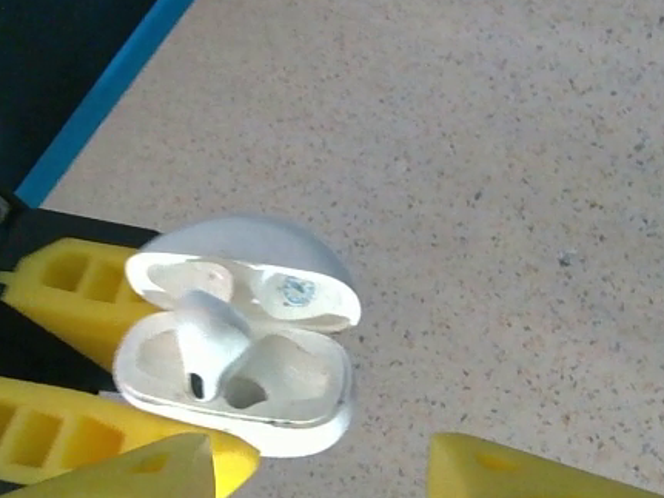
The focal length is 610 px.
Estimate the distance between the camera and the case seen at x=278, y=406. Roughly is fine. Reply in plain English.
The camera is 113 millimeters from the case seen at x=278, y=406.
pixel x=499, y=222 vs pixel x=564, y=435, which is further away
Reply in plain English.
Pixel x=499, y=222 lies farther out.
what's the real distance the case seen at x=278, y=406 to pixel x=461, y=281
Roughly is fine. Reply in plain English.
233 millimeters or so.
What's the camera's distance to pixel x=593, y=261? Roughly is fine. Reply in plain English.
About 302 millimeters from the camera.
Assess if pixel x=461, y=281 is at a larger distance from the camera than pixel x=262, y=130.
Nope.
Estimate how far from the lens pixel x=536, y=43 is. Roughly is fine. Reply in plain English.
Approximately 376 millimeters.
